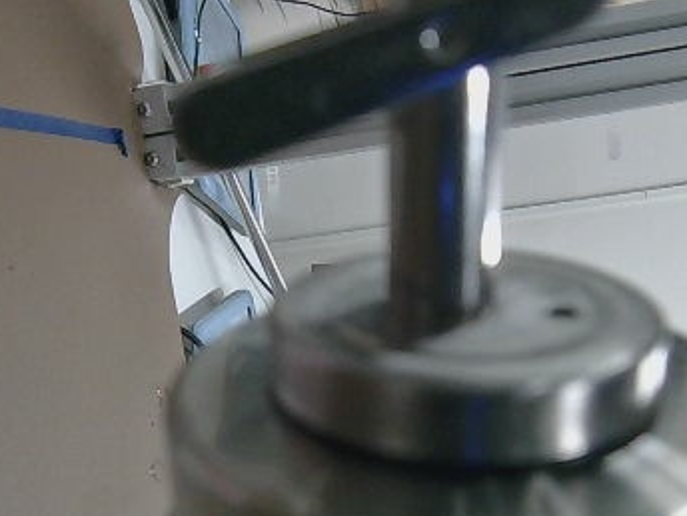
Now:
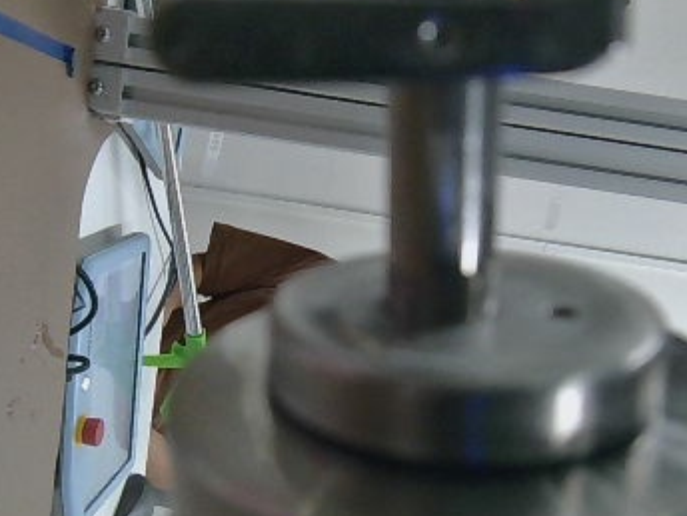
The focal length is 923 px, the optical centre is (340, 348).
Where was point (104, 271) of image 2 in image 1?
[215, 332]
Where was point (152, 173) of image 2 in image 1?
[236, 231]
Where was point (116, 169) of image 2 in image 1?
[201, 236]
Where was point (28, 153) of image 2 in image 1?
[106, 234]
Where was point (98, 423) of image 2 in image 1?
hidden
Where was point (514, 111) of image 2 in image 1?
[543, 56]
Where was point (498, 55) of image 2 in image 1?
moved
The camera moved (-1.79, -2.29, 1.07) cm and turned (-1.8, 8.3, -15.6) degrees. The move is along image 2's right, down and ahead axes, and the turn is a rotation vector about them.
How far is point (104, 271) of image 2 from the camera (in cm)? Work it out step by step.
Same point in image 1: (215, 332)
Lens distortion: small
With the camera's turn undone = (215, 332) rotated by (1.8, -8.3, 15.6) degrees = (90, 250)
Parallax in y = 250 - 271 = -21 px
Pixels from centre = 250 - 348 = -98 px
Depth = (focal length * move down - pixels from centre * move ahead) / parallax = (923 * (-2.29) - (-98) * 1.07) / (-21) = (-2113.67 - (-104.86)) / (-21) = -2008.81 / (-21) = 95.7 cm
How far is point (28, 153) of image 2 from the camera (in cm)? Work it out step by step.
Same point in image 1: (106, 234)
Lens distortion: small
With the camera's turn undone = (106, 234) rotated by (1.8, -8.3, 15.6) degrees = (4, 118)
Parallax in y = 118 - 153 = -35 px
Pixels from centre = 118 - 348 = -230 px
Depth = (focal length * move down - pixels from centre * move ahead) / parallax = (923 * (-2.29) - (-230) * 1.07) / (-35) = (-2113.67 - (-246.1)) / (-35) = -1867.57 / (-35) = 53.4 cm
